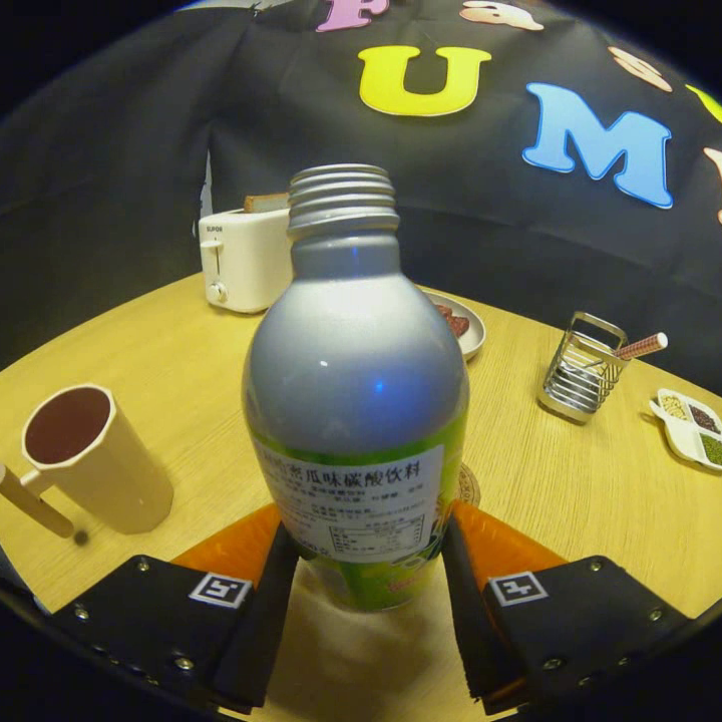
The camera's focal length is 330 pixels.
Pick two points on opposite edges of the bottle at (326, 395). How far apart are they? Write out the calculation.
Physical size ≈ 5.8 cm
Opposite edges: (246, 418), (462, 356)
Apparent size = √((462 − 246)² + (418 − 356)²) = 225 px
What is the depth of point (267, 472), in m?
0.088
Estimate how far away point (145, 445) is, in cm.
25.0
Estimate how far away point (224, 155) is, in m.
0.737
